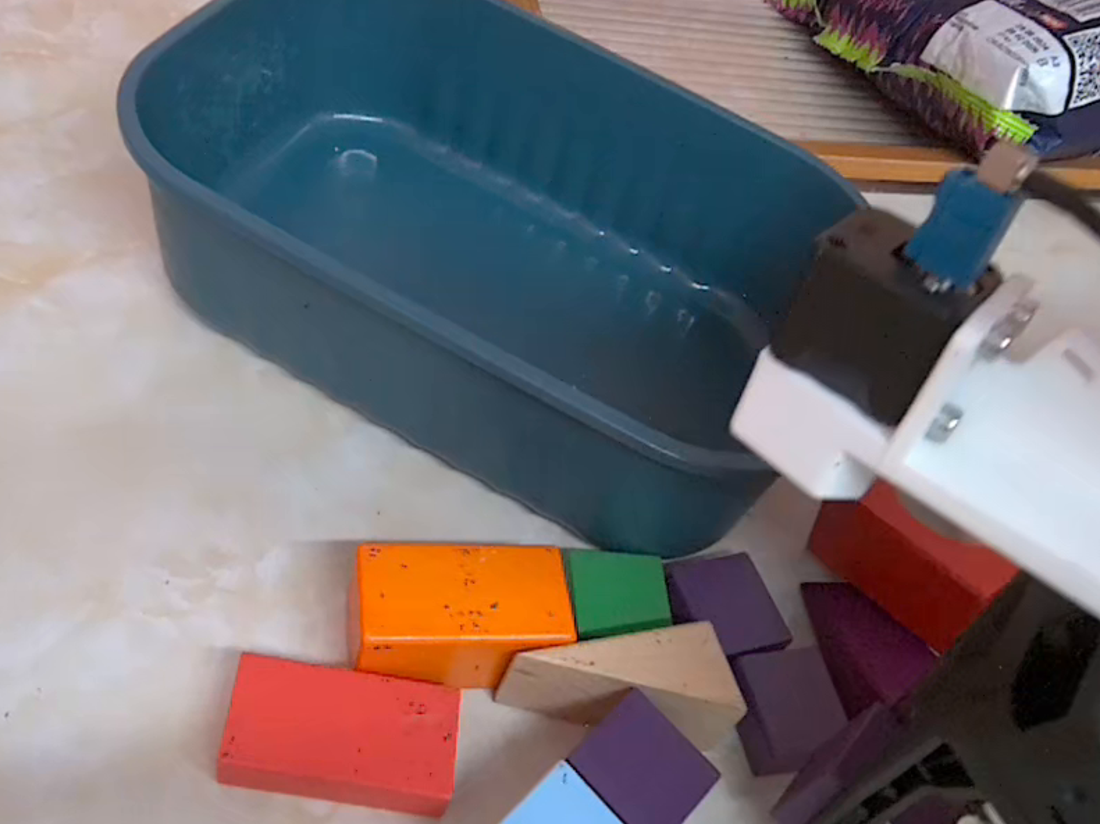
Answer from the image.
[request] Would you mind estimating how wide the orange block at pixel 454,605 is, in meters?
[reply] Edge to edge, the orange block at pixel 454,605 spans 0.036 meters.
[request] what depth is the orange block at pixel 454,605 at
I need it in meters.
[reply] From the viewpoint of this photo, the orange block at pixel 454,605 is 0.251 meters away.
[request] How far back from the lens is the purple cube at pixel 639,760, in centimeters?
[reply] The purple cube at pixel 639,760 has a depth from the camera of 23.7 centimeters.
